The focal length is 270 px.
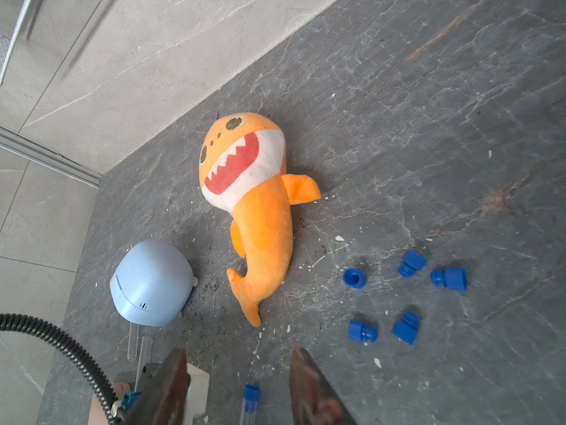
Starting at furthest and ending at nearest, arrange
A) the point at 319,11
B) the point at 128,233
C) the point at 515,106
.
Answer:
the point at 128,233 → the point at 319,11 → the point at 515,106

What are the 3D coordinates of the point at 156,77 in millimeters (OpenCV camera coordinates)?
(-267, -264, 519)

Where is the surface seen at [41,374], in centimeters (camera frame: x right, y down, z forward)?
(-59.5, 37.5, 57.6)

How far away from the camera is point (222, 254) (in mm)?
370

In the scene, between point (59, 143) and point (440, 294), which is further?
point (59, 143)

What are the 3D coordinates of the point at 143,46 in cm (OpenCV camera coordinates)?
(-26.5, -29.4, 46.5)

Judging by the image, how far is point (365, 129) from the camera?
1.027ft

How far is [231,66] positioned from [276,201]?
349mm

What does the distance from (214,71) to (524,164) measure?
19.09 inches

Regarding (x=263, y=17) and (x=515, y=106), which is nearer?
(x=515, y=106)

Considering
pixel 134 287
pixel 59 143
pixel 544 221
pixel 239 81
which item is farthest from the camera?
pixel 59 143

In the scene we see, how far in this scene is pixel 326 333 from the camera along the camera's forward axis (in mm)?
266

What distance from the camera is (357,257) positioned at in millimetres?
274

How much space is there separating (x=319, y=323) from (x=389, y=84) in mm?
250

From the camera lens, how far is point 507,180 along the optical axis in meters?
0.235

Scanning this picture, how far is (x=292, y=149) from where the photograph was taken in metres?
0.362

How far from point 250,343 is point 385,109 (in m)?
0.283

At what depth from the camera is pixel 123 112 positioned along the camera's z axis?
0.588 meters

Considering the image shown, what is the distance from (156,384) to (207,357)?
0.290m

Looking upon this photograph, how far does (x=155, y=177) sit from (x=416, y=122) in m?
0.491

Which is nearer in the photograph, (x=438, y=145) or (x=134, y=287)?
(x=438, y=145)

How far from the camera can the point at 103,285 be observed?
53.1cm

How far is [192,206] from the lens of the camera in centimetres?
44.5
